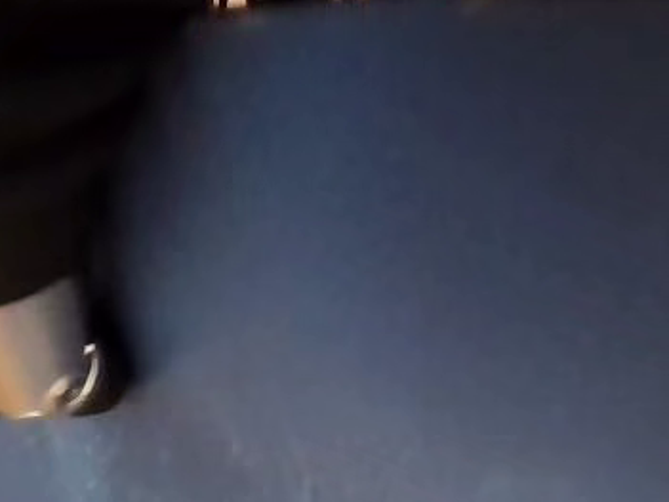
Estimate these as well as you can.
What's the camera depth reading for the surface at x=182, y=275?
Roughly 8.3 centimeters.
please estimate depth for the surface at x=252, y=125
I'd say 7.5 centimeters.
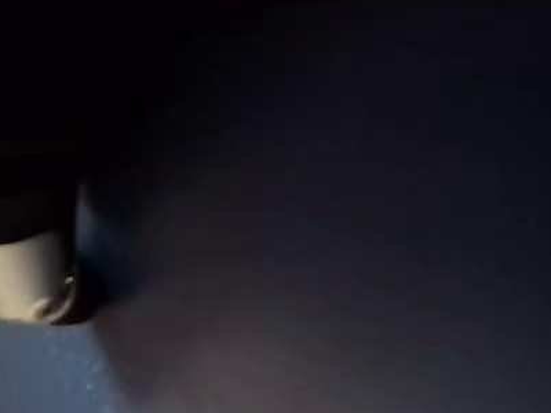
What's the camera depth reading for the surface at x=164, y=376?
Roughly 9.3 centimeters.
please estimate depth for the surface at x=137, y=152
I'd say 8.2 centimeters.
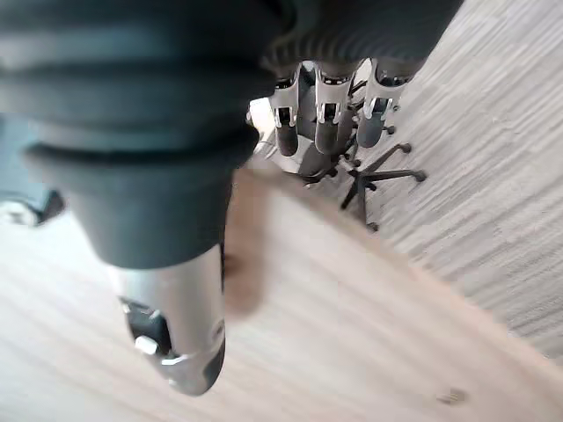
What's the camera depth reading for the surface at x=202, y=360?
Roughly 8.8 centimeters.
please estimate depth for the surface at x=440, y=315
I'd say 12.1 centimeters.
